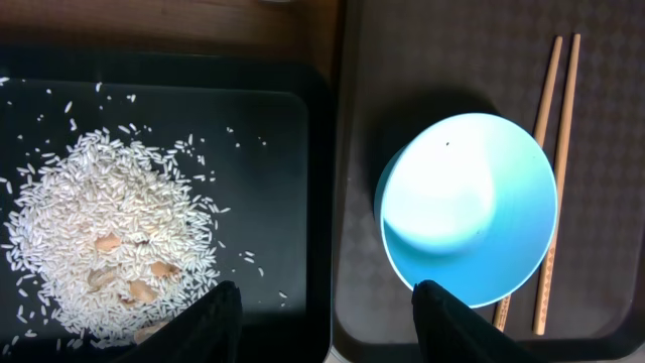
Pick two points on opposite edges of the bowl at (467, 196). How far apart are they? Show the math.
Physical size ≈ 11.6 cm
Edges: (386, 252), (551, 169)
Size in pixels = √((551 - 386)² + (252 - 169)²) = 185 px
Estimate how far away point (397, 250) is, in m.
0.229
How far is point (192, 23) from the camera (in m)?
0.202
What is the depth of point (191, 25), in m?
0.202
